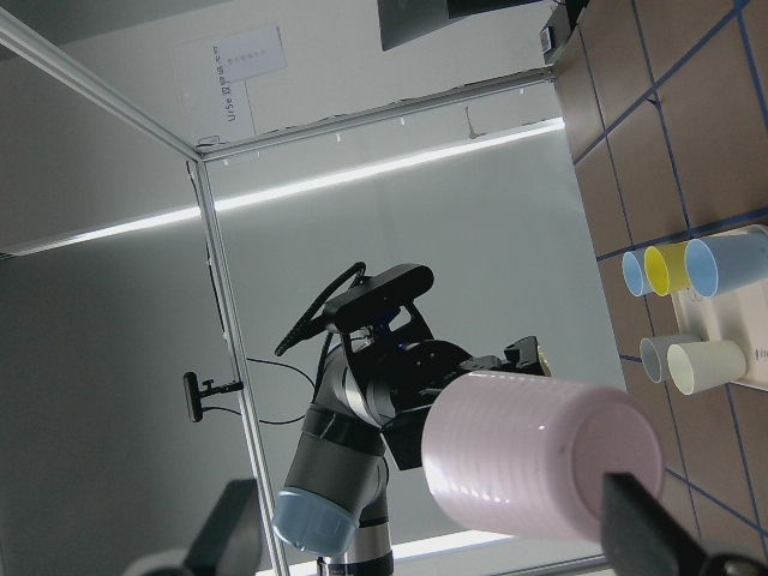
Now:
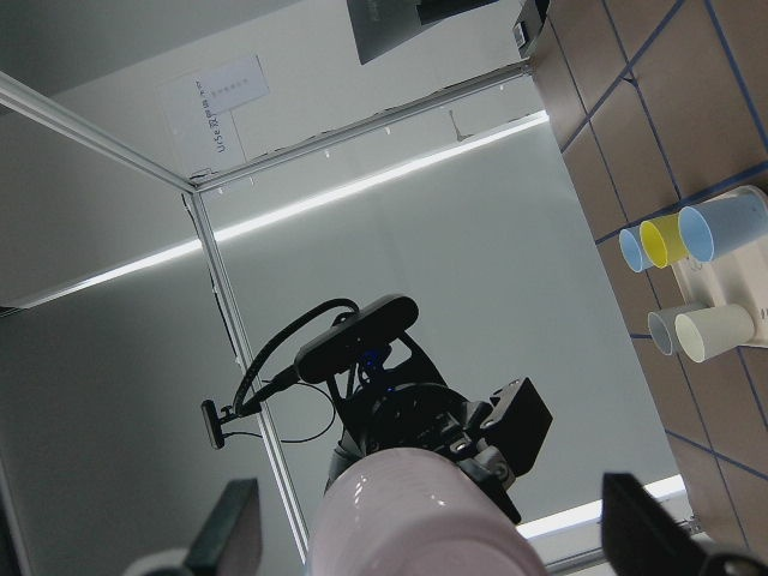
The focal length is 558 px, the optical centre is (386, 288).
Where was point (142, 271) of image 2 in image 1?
[137, 232]
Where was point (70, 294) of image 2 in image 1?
[63, 247]
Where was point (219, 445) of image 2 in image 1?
[196, 418]
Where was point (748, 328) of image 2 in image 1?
[739, 366]
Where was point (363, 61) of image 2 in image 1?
[384, 48]
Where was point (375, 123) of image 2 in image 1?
[389, 112]
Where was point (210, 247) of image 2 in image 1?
[209, 217]
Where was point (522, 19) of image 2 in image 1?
[551, 24]
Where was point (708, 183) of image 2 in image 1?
[719, 216]
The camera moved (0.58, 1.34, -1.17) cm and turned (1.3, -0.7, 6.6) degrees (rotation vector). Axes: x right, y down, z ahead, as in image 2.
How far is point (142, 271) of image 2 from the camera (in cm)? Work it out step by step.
In image 1: (137, 232)
Lens distortion: small
Corrected for the turn = (137, 232) rotated by (-1.3, 0.7, -6.6) degrees = (141, 273)
Shift in y = 273 - 271 = 2 px, too small to triangulate
Estimated depth ≈ 267.9 cm
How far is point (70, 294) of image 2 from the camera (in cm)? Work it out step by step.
In image 1: (63, 247)
Lens distortion: small
Corrected for the turn = (63, 247) rotated by (-1.3, 0.7, -6.6) degrees = (70, 297)
Shift in y = 297 - 294 = 3 px, too small to triangulate
Estimated depth ≈ 270.5 cm
